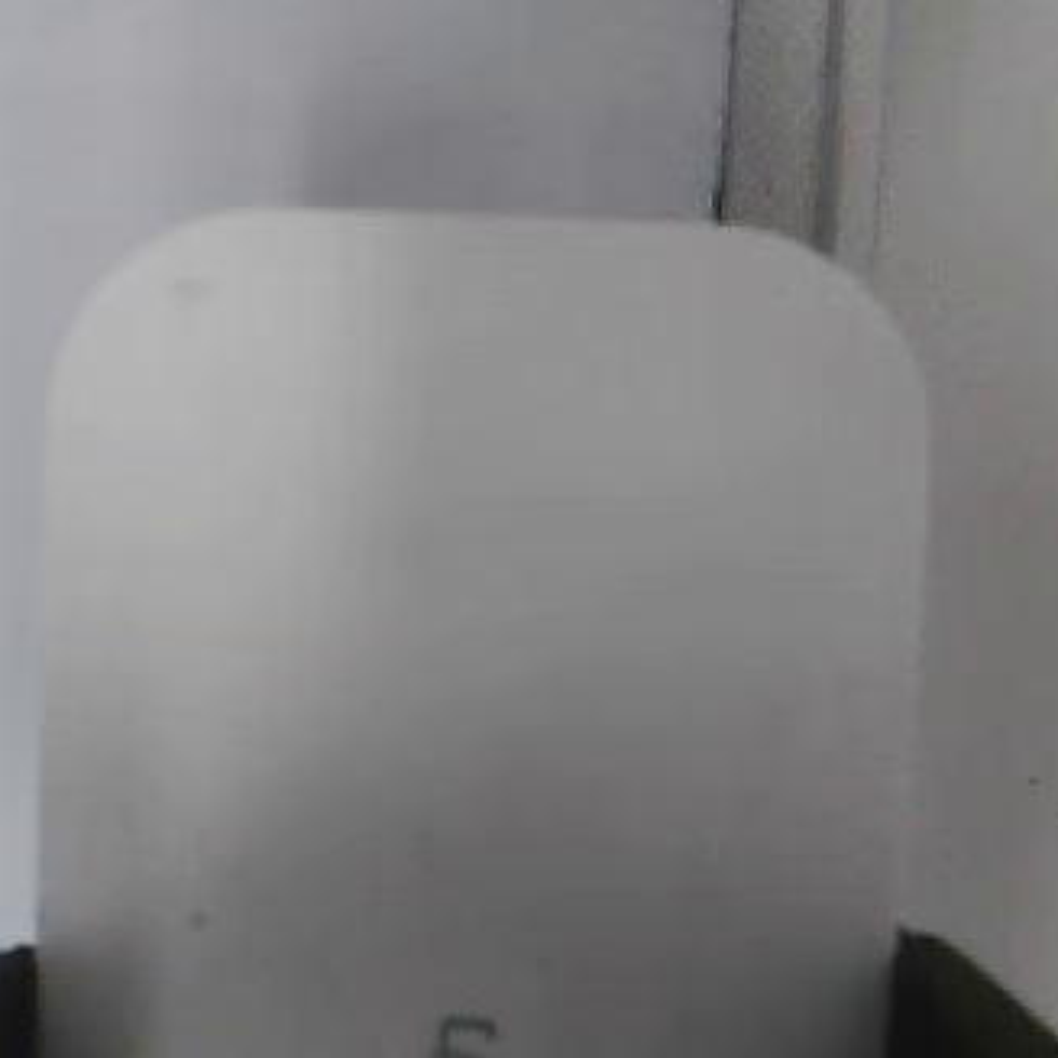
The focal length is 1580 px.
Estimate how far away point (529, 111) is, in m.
0.184
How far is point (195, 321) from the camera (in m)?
0.108
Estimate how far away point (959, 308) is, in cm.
19.0
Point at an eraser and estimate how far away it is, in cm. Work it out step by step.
Location: (473, 749)
Edge pixels: (43, 874), (893, 913)
Apparent size = sqrt((893 - 43)^2 + (913 - 874)^2) = 851 px
Actual size: about 5.8 cm
Distance = focal length * actual size / apparent size = 1580 * 5.8 / 851 = 10.8 cm
